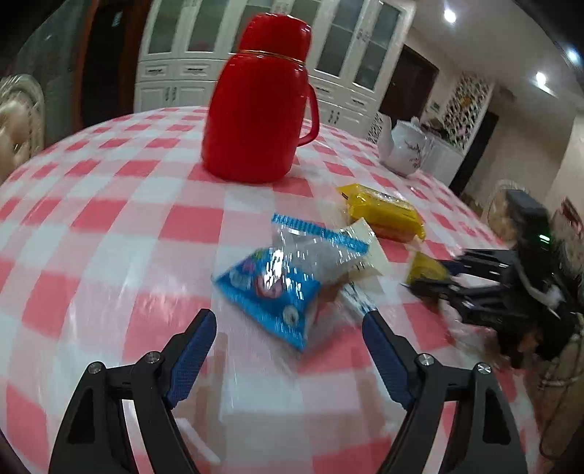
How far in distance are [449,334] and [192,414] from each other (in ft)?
0.763

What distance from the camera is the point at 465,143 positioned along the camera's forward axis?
217.3 centimetres

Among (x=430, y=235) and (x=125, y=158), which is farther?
(x=430, y=235)

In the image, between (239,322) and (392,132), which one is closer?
(239,322)

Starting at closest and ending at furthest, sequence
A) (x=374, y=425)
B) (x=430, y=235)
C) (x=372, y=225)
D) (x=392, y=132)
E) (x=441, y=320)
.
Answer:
1. (x=374, y=425)
2. (x=441, y=320)
3. (x=372, y=225)
4. (x=430, y=235)
5. (x=392, y=132)

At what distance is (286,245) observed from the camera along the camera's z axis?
0.154 m

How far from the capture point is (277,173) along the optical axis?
0.953 ft

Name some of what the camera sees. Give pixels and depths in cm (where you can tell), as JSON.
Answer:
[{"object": "white teapot", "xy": [405, 149], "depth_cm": 46.8}, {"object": "red-and-white checked tablecloth", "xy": [110, 226], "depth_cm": 16.4}, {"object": "blue-and-clear snack bag", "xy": [269, 291]}, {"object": "red thermos jug", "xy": [255, 109], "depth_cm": 21.7}]

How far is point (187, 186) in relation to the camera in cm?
24.0

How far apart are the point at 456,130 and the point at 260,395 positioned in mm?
3849

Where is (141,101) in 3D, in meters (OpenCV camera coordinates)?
(-1.336, -1.368, 1.371)

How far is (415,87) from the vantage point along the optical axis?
7.569 ft

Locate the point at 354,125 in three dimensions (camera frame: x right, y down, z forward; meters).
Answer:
(0.671, -1.260, 1.938)

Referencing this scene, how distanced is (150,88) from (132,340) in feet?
7.343

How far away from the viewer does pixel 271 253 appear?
0.488 ft

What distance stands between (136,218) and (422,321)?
293 mm

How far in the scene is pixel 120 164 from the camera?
0.803 feet

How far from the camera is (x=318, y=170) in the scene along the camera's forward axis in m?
0.373
